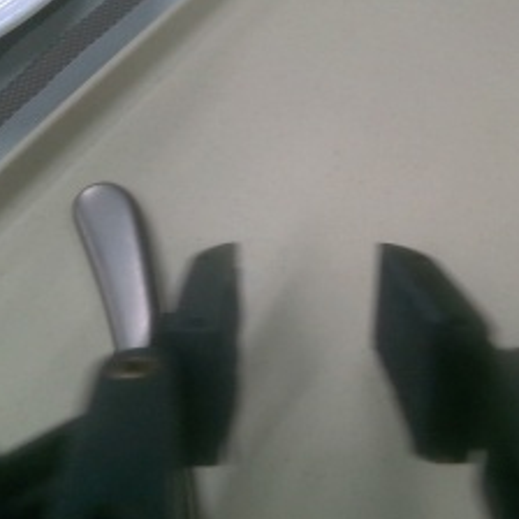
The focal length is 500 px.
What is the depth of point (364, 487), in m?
0.12
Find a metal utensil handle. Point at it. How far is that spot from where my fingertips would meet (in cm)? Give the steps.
Where the fingertips would meet: at (302, 288), depth ≈ 11.4 cm
Metal utensil handle: at (114, 256), depth ≈ 14.2 cm
Forward = object depth − fingertip depth = 14.2 − 11.4 = 2.8 cm
Right of the fingertips ≈ -5.0 cm
Down from the fingertips ≈ -0.7 cm
Distance = √(forward² + right² + down²) = √(2.8² + (-5.0)² + (-0.7)²) = 5.8 cm
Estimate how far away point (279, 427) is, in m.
0.12
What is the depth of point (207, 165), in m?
0.15
